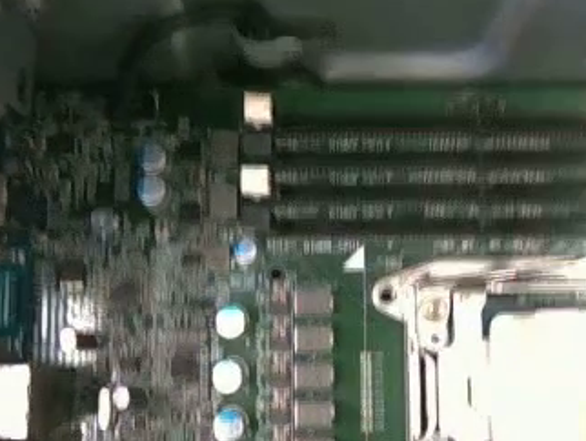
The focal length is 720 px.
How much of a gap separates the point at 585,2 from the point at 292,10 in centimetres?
7.2

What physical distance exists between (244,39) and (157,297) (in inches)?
3.00

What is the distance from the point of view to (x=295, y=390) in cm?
19.7

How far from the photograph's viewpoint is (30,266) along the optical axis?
0.702ft

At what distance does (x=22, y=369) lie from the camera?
181 mm

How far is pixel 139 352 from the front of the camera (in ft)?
0.683

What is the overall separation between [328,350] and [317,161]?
0.055 metres

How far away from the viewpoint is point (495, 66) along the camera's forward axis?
0.680 ft

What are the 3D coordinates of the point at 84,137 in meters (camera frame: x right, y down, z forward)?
(-0.061, -0.024, 0.221)

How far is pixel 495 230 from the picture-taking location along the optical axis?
0.206 meters

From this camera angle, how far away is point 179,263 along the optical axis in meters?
0.212

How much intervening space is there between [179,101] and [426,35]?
7.6 cm

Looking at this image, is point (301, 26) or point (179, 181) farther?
point (179, 181)

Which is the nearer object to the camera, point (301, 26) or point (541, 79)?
point (301, 26)

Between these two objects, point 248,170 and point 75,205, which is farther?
point 75,205

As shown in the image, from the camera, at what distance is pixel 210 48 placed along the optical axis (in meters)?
0.201

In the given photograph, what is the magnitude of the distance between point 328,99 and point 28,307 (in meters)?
0.105

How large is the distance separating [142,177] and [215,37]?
0.046 meters

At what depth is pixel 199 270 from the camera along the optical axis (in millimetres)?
211

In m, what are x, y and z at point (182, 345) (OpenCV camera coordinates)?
(-0.031, 0.036, 0.208)

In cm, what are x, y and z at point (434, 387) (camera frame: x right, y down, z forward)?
(3.9, 4.7, 19.6)
